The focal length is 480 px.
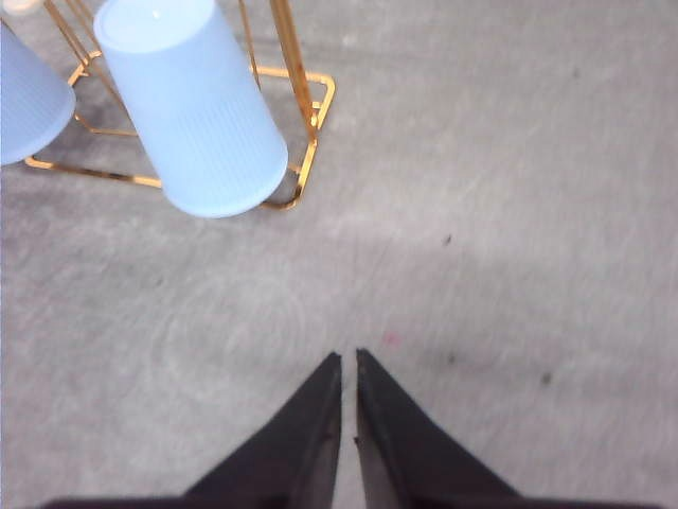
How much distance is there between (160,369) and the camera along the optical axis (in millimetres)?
294

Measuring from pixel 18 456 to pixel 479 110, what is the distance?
0.379 meters

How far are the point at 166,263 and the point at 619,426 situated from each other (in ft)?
0.956

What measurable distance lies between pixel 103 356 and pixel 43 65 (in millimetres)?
201

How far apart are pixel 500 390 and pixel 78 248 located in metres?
0.295

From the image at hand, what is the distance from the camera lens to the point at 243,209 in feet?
0.961

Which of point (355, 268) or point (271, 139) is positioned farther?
point (355, 268)

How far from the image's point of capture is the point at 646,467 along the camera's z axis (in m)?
0.249

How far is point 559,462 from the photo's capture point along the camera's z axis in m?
0.254

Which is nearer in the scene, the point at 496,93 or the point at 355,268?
the point at 355,268

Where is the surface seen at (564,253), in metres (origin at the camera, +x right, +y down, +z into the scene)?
(0.138, 0.000, 0.307)

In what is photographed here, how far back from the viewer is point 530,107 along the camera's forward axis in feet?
1.187

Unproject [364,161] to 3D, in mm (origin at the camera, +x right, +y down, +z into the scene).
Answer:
(12, -67, 353)

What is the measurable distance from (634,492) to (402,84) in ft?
1.019

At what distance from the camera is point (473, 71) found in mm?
384

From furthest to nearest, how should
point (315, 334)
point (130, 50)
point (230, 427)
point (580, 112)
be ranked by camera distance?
point (580, 112)
point (315, 334)
point (230, 427)
point (130, 50)

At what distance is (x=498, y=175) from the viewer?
0.338 m

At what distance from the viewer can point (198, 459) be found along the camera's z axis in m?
0.269

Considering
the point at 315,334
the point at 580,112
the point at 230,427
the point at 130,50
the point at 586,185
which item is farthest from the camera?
the point at 580,112

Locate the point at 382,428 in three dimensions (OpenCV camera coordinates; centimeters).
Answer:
(0.6, 3.1, 8.4)

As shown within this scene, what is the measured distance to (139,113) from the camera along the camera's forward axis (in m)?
0.236

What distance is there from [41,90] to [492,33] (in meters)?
0.341
